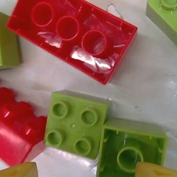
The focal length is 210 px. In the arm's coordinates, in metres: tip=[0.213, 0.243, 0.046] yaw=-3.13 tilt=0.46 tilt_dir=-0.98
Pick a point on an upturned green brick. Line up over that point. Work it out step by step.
Upturned green brick: at (130, 158)
Spot straight below the gripper: (94, 159)
Gap right in the picture ≈ 0.018 m
Gap up in the picture ≈ -0.001 m
Picture right, in the arm's axes = (cos(yaw), sin(yaw)) = (cos(-3.13), sin(-3.13)) = (-1.000, -0.012)
Picture up, in the arm's axes = (-sin(yaw), cos(yaw)) = (0.012, -1.000)
Move = gap right * picture right + gap up * picture up = 0.018 * (-1.000, -0.012) + (-0.001) * (0.012, -1.000) = (-0.018, 0.001) m
Target = tip + move = (0.213, 0.243) + (-0.018, 0.001) = (0.195, 0.244) m
Length of the move = sqrt((-0.018)^2 + 0.001^2) = 0.018 m
Already lined up (within 0.02 m)? 0.018 < 0.02, so yes
